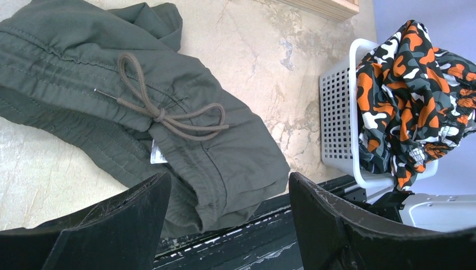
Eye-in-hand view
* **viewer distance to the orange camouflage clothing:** 390 millimeters
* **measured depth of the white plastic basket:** 446 millimeters
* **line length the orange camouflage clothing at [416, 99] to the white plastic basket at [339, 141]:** 137 millimeters
